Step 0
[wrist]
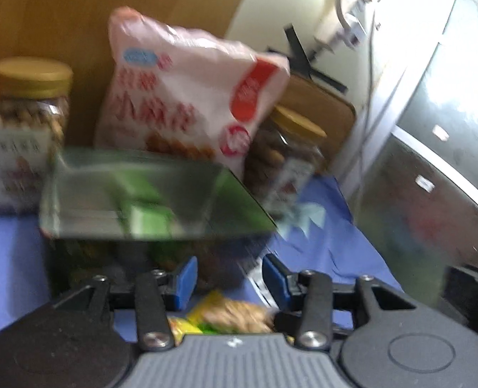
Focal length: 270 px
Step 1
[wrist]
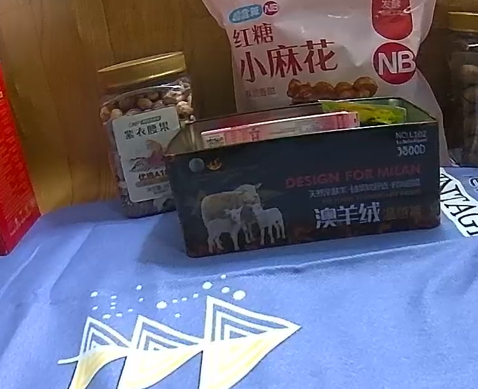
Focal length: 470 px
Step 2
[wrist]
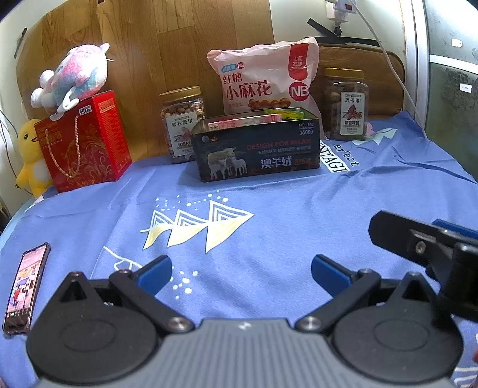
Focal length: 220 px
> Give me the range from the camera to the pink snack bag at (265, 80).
Roughly 0.396 m.
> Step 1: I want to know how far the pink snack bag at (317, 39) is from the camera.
Roughly 0.439 m.
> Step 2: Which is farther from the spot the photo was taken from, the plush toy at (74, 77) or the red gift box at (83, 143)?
The red gift box.
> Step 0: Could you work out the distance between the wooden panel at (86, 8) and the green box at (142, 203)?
Roughly 0.247 m.
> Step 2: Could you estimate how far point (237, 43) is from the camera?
Roughly 0.404 m.
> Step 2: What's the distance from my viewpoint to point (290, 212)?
Roughly 0.265 m.
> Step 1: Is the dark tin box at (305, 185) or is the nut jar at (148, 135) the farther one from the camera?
The nut jar.
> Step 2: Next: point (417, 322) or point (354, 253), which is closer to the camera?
Point (417, 322).
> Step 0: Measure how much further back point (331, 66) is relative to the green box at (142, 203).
Roughly 0.143 m.
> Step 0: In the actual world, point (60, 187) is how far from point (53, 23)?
Roughly 0.190 m.
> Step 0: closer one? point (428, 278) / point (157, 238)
Point (157, 238).
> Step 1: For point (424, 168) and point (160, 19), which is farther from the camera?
Point (160, 19).
